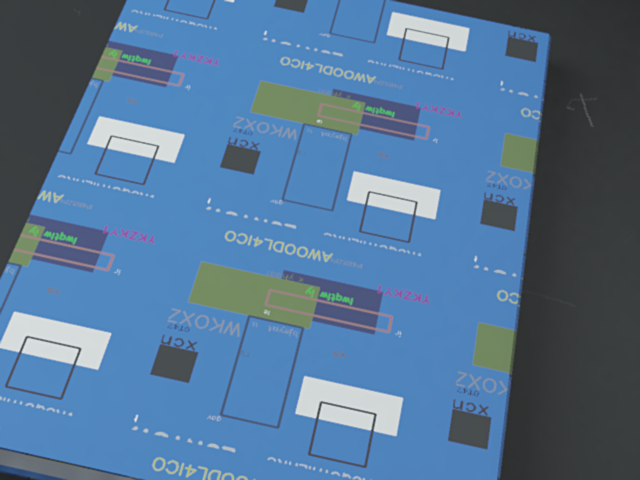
Is it the spot at (84, 405) or the spot at (213, 168) that's closer to the camera? Answer: The spot at (84, 405)
Camera-to-spot at (559, 239) range? Answer in inches. A rough figure will do. Answer: 20 inches
what is distance of the spot at (245, 264) to the camera
Answer in inches. A rough figure will do. Answer: 18 inches
If I'm looking through this camera, how far away is the spot at (199, 113)? Answer in inches. A rough figure will do. Answer: 20 inches
